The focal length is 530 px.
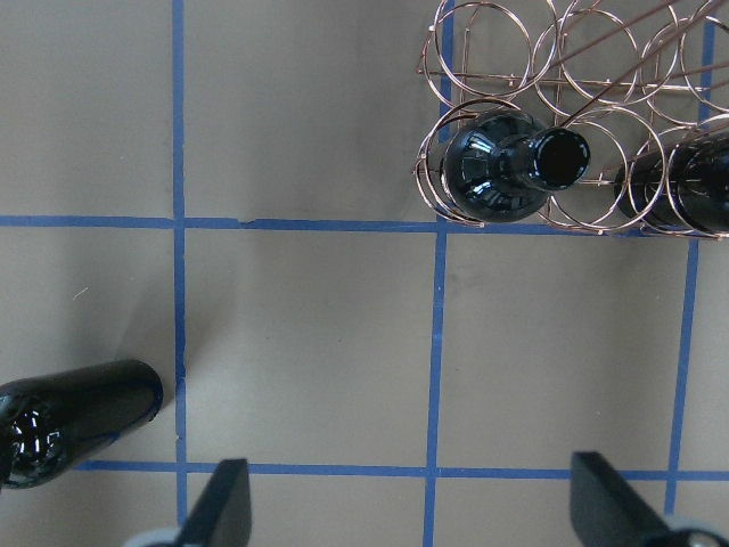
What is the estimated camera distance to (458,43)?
1.557 feet

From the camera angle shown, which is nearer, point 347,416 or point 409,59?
point 409,59

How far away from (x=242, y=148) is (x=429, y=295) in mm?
221

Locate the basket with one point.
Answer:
(547, 47)

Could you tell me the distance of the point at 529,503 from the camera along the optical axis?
1.709ft

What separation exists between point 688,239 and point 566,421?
0.21m

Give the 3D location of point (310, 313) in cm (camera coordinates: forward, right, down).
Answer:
(50.0, -5.8, 4.2)

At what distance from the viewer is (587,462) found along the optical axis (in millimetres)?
137

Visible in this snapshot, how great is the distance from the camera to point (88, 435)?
0.37 m

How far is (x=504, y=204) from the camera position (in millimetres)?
321

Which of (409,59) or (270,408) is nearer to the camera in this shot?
(409,59)

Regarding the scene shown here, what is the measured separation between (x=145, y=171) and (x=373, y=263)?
0.744ft

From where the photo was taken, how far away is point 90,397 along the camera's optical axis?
0.39m

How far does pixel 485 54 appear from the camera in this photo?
476 mm

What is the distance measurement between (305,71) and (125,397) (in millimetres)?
321

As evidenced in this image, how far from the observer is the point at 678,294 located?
0.50 metres

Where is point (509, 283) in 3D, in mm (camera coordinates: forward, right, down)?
(497, 131, 12)
